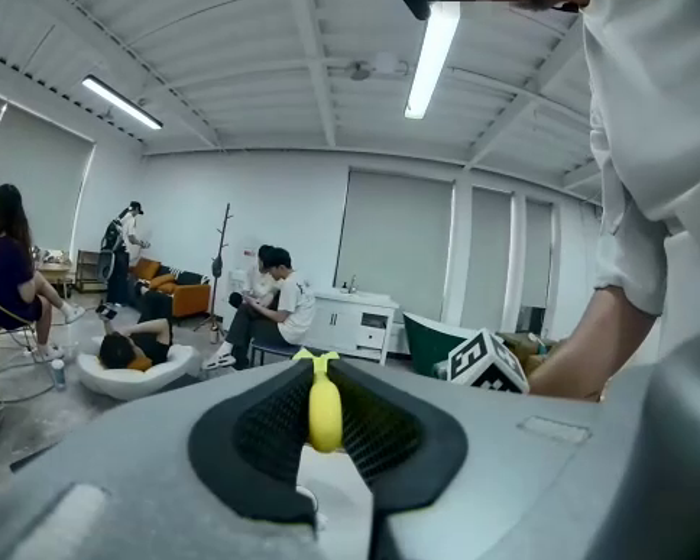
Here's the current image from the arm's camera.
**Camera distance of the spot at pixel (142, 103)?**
159.0 centimeters

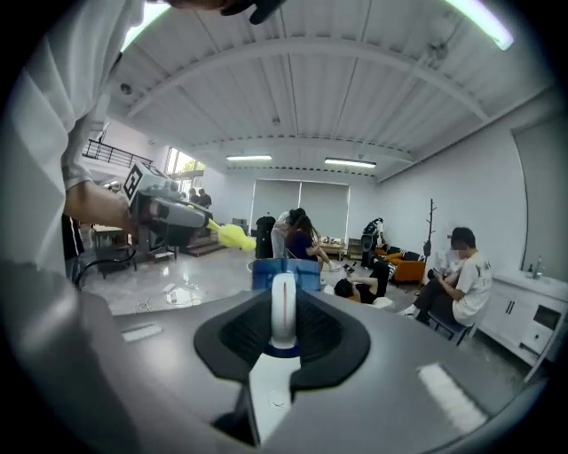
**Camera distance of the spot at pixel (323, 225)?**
471.6 centimeters

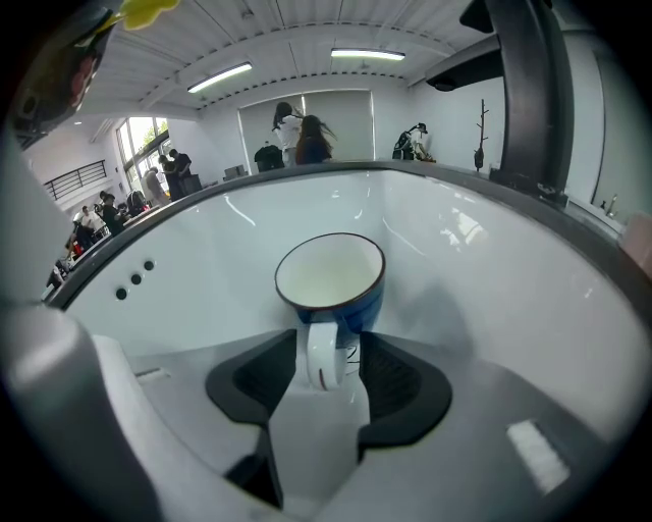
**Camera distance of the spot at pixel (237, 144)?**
334.9 centimeters

